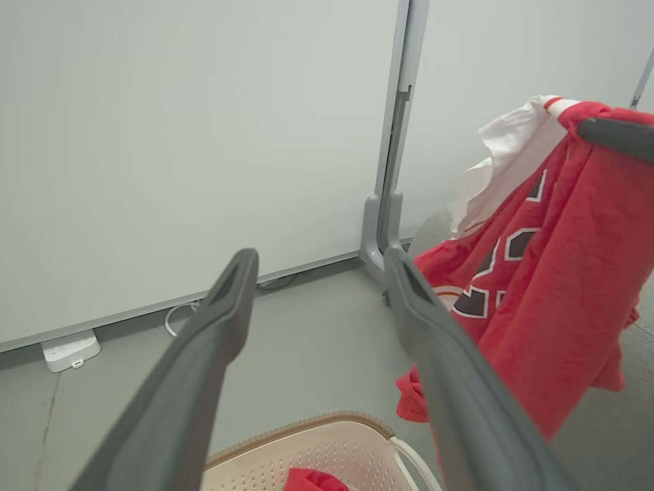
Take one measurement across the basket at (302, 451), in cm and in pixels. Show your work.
Actual span ≈ 22.6 cm
Edge pixels: (222, 451), (415, 451)
Span in pixels = 415 - 222 = 193 px
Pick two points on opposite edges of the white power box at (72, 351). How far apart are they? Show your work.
Actual span ≈ 6.7 cm
Edge pixels: (68, 336), (76, 367)
Span in pixels = sqrt((76 - 68)^2 + (367 - 336)^2) = 32 px
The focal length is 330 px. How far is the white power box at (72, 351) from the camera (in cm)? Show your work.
Depth = focal length * actual span / span in pixels = 330 * 6.7 / 32 = 69.1 cm
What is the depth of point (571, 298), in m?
0.183
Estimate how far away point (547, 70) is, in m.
0.951
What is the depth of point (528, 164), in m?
0.208
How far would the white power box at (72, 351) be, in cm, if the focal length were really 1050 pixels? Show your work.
Depth = focal length * actual span / span in pixels = 1050 * 6.7 / 32 = 219.8 cm
